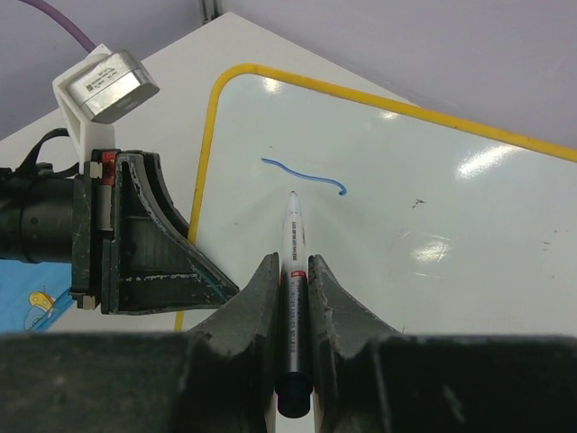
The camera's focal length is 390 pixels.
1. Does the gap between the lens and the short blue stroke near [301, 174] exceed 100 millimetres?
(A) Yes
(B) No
(A) Yes
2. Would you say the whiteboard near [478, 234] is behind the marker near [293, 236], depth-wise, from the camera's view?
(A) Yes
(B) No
(A) Yes
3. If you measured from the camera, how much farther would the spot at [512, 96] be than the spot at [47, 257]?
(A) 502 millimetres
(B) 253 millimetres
(B) 253 millimetres
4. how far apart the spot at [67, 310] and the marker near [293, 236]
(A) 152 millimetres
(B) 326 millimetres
(B) 326 millimetres
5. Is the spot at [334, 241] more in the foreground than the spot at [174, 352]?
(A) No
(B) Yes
(A) No
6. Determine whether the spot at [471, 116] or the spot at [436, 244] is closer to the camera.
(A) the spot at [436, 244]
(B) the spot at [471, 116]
(A) the spot at [436, 244]
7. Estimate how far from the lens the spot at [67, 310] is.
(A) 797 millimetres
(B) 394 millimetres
(B) 394 millimetres
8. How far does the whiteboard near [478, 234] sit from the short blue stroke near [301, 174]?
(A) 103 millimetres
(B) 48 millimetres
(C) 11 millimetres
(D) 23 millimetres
(A) 103 millimetres
